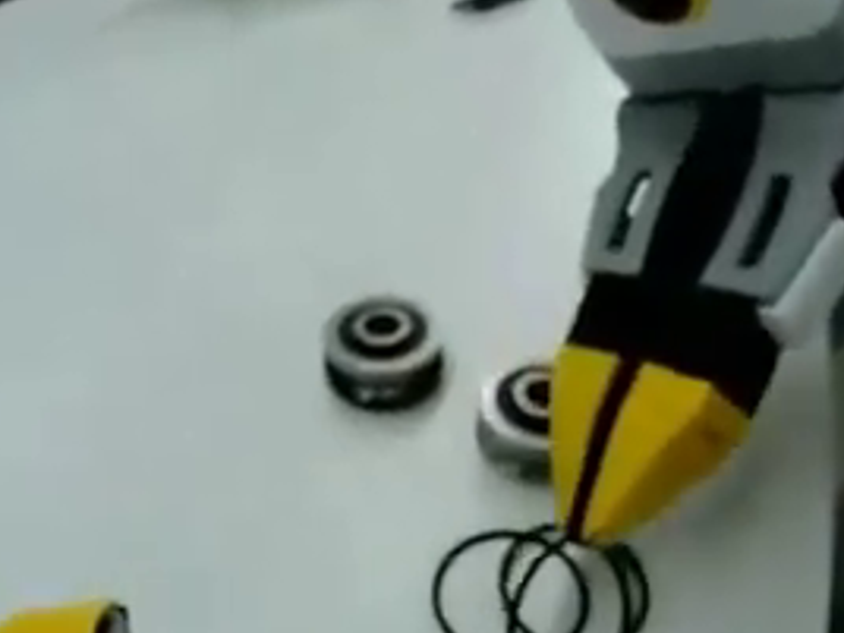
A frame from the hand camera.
> What's the grasp width for the small metal wheel located at (385, 357)?
[1] 26 mm [2] 40 mm
2
> Tell me how far into the scene the small metal wheel located at (385, 357) sits, measured from the camera.
[1] 157 mm [2] 225 mm
2
